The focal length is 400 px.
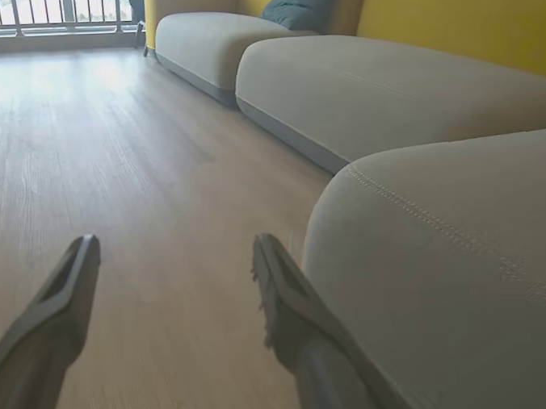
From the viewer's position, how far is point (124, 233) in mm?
943

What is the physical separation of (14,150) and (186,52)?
42.53 inches

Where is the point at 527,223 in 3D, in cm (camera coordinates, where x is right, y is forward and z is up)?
(26.9, 48.2, -2.1)

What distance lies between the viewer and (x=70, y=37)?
273.8 cm

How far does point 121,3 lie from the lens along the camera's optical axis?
2984 mm

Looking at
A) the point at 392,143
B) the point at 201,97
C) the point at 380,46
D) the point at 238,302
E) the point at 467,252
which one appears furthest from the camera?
the point at 201,97

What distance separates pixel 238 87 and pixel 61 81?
3.634 feet

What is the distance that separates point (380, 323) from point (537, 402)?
7.65 inches

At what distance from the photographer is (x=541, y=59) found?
1.191 m

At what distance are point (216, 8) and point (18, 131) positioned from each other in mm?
1546

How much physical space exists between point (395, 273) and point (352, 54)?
90.6cm

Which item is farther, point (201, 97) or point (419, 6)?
point (201, 97)

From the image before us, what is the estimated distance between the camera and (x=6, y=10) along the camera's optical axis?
8.348 ft

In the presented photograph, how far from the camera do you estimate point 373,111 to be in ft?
3.592

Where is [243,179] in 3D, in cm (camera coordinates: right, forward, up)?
(-9.5, 126.9, 8.0)

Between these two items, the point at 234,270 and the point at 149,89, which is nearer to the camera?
the point at 234,270

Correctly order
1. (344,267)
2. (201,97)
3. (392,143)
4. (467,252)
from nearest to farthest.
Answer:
(467,252)
(344,267)
(392,143)
(201,97)

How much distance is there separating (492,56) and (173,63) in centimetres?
155.2

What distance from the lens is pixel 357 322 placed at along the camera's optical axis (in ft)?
2.011

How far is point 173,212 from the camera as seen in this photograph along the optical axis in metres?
1.051

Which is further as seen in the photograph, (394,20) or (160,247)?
(394,20)

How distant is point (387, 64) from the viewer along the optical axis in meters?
1.157

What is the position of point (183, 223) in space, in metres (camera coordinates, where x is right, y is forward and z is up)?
(-0.231, 1.012, -0.051)
